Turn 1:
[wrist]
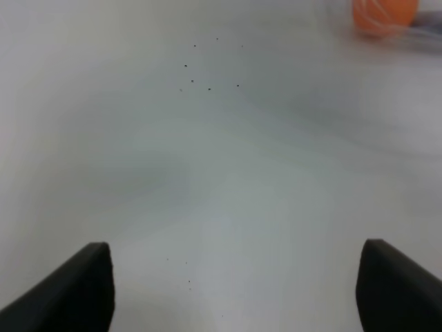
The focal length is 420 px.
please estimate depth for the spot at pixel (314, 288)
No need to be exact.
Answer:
13 inches
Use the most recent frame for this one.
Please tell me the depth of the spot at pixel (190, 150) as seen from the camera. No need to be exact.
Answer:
17 inches
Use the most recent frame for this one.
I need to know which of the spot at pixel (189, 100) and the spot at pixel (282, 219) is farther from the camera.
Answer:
the spot at pixel (189, 100)
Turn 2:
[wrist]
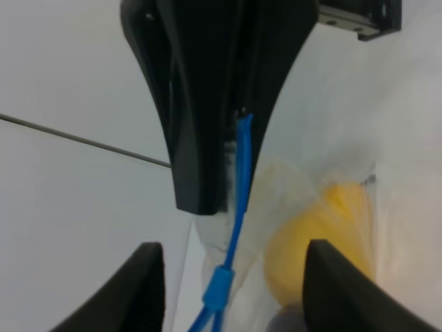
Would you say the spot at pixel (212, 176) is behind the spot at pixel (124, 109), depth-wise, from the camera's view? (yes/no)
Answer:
no
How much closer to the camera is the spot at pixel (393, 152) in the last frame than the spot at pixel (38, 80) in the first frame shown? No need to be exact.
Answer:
8 inches
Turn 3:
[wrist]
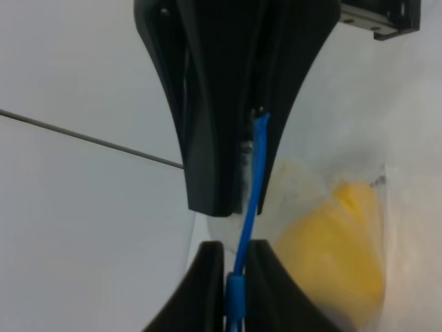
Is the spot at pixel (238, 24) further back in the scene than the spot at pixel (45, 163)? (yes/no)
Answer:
no
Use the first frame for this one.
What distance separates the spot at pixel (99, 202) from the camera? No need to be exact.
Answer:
16 inches
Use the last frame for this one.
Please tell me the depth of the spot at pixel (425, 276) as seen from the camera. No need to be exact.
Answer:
10 inches
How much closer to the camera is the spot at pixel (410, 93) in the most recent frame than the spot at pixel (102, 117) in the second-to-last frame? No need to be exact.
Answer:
10 inches
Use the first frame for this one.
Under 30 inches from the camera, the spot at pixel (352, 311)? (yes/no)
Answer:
yes
